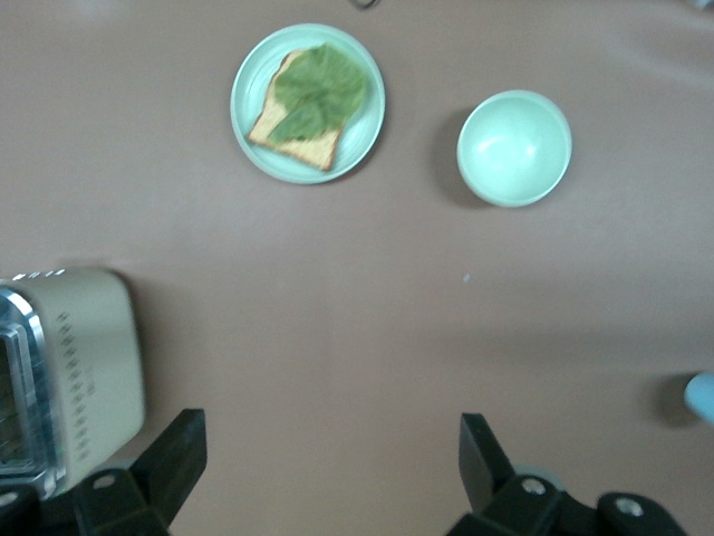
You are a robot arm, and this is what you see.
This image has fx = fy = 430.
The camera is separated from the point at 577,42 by 55.7 cm.
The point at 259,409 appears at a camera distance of 61.8 cm.
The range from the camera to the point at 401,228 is 58.7 cm.
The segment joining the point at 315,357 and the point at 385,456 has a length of 17.4 cm.
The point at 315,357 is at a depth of 60.8 cm.
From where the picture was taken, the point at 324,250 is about 59.5 cm away.
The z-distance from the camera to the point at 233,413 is 62.1 cm.
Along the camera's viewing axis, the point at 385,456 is 61.7 cm out.
